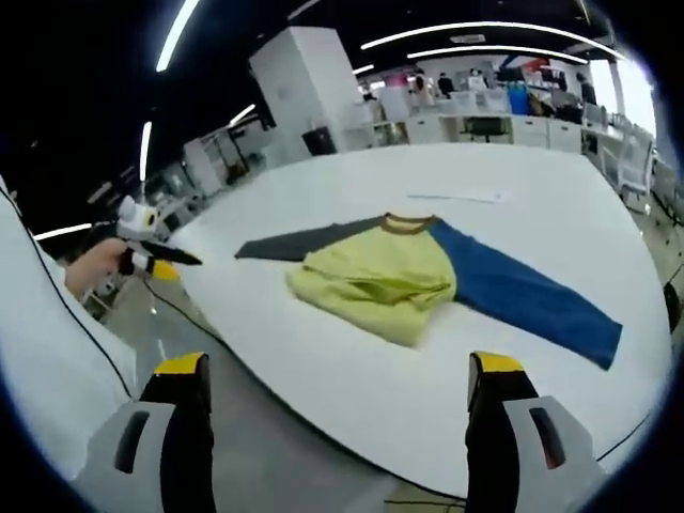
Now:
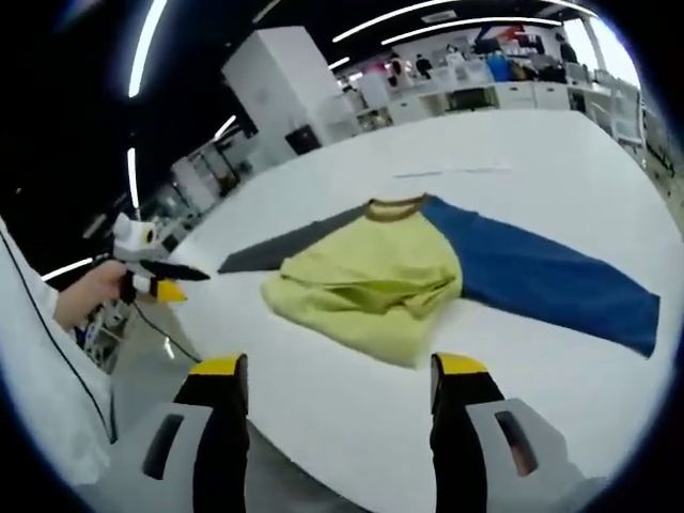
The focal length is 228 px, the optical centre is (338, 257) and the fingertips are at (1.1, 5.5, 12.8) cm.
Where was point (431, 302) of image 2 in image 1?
[432, 300]
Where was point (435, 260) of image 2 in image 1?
[437, 269]
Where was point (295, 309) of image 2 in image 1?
[317, 296]
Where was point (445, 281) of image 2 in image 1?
[442, 287]
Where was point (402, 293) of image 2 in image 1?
[409, 291]
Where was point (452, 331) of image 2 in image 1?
[446, 325]
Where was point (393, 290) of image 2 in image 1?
[403, 287]
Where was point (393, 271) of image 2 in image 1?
[403, 274]
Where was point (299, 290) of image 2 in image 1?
[321, 280]
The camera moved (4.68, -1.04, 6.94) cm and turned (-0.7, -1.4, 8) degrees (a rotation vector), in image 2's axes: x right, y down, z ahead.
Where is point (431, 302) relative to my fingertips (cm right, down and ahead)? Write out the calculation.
In image 1: (432, 300)
Lens distortion: too large to triangulate
Estimated depth ≈ 21.6 cm
Right of the camera ≈ 9.6 cm
Down from the camera ≈ 4.6 cm
From the fingertips = (right, down, depth) - fingertips = (9.6, 4.6, 21.6) - (1.1, 5.5, 12.8) = (8.5, -0.9, 8.8) cm
If I closed now, would that point be between the fingertips? no
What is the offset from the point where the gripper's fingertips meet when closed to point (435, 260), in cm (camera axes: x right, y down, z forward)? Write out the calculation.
In image 1: (437, 269)
Lens distortion: small
Without the rotation = (437, 269) rotated by (0.7, 1.4, -8) degrees = (444, 252)
Parallax in x = 444 - 435 = 9 px, too small to triangulate
Estimated depth ≈ 27.8 cm
Right of the camera ≈ 12.7 cm
Down from the camera ≈ 0.3 cm
From the fingertips = (right, down, depth) - fingertips = (12.7, 0.3, 27.8) - (1.1, 5.5, 12.8) = (11.6, -5.2, 15.0) cm
If I closed now, would that point be between the fingertips? no
